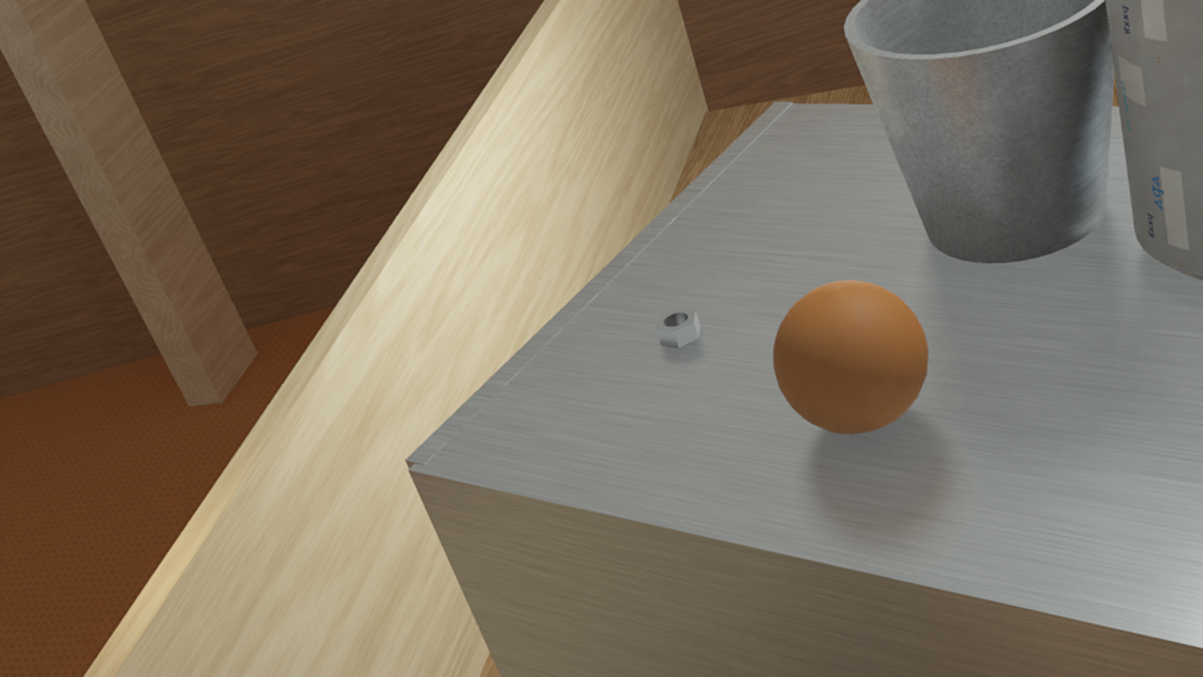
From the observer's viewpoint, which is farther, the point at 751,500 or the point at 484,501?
the point at 484,501

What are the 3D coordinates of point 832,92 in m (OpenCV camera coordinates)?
(0.290, -0.309, 1.894)

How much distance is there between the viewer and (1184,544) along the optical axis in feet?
1.161

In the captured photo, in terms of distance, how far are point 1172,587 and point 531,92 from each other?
3.661 feet

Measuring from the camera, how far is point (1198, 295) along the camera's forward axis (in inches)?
17.08

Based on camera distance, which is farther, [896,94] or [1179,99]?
[896,94]

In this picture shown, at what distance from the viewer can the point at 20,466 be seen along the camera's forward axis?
331.0 cm

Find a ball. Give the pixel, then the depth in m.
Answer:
(851, 357), 0.399 m

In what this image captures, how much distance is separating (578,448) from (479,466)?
0.032 meters

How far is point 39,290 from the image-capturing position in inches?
137.14

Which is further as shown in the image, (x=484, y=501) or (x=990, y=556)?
(x=484, y=501)

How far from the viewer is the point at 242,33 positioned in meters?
3.183

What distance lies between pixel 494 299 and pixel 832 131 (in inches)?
27.91

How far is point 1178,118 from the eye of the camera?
16.05 inches

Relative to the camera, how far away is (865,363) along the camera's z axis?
15.71 inches

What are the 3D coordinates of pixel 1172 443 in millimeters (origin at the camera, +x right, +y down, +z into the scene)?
(146, 27, 385)

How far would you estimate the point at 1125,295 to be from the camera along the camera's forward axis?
1.458ft

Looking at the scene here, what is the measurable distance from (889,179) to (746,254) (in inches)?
2.46
